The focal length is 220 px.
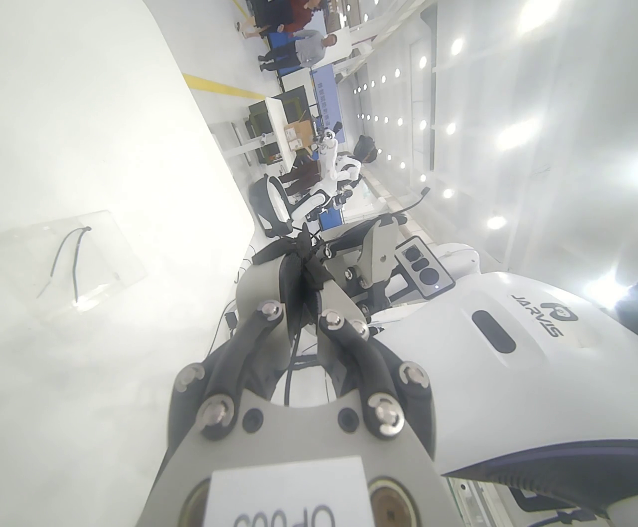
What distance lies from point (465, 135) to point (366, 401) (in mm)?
5783

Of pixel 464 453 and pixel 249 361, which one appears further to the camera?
pixel 464 453

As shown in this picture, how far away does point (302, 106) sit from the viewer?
2.823 m

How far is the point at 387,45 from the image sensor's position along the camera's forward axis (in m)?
5.496

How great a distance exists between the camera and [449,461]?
0.291 m

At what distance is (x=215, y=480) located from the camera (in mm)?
49

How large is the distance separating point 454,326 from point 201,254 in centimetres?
49.9

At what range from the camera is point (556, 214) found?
129.17 inches

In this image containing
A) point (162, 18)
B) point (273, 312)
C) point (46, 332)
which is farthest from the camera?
point (162, 18)

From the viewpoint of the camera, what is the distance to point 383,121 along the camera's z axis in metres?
6.091

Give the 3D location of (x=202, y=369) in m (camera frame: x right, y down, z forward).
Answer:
(-0.036, 0.037, 0.077)

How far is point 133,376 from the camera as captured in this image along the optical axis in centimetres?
29.0

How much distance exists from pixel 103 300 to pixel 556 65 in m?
5.099

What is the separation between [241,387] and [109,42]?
1.999ft

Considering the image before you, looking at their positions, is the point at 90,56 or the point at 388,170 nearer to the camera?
the point at 90,56

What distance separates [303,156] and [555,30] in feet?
11.730

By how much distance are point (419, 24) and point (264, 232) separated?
572.9cm

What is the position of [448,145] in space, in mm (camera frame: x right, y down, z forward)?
(3010, -2449, 4710)

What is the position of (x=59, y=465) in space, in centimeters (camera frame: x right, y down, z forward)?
(-23.1, 19.0, 20.8)

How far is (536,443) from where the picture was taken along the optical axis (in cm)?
24.9

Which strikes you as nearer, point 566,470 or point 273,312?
point 273,312

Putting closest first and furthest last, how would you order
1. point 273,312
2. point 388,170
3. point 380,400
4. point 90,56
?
point 380,400 < point 273,312 < point 90,56 < point 388,170

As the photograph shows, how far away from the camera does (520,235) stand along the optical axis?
150.49 inches
